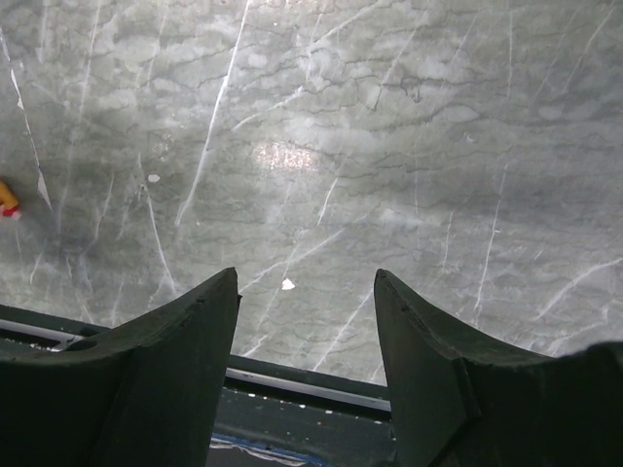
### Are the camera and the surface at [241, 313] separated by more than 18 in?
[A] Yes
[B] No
B

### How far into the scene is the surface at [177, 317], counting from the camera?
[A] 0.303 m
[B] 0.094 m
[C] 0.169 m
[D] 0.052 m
B

